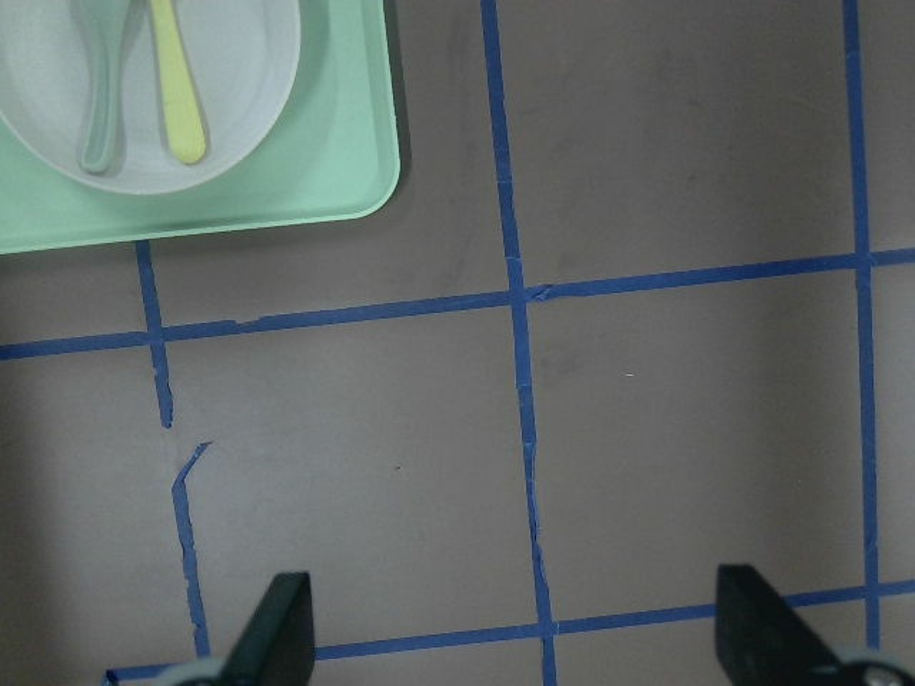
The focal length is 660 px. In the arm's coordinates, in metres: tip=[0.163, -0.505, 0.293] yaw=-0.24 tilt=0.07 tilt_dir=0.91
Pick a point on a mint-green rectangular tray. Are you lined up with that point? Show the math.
Mint-green rectangular tray: at (325, 165)
Where the gripper would land: (470, 411)
Offset right in the picture ≈ -0.092 m
Offset up in the picture ≈ 0.165 m
Picture right, in the arm's axes = (cos(yaw), sin(yaw)) = (cos(-0.24), sin(-0.24)) = (0.971, -0.238)
Picture up, in the arm's axes = (-sin(yaw), cos(yaw)) = (0.238, 0.971)
Move = offset right · picture right + offset up · picture up = -0.092 · (0.971, -0.238) + 0.165 · (0.238, 0.971) = (-0.050, 0.182) m
Goal = tip + move = (0.163, -0.505) + (-0.050, 0.182) = (0.113, -0.323) m
Length of the move = √((-0.050)² + 0.182²) = 0.189 m
Lined up (within 0.02 m)? 0.189 ≥ 0.02, so no
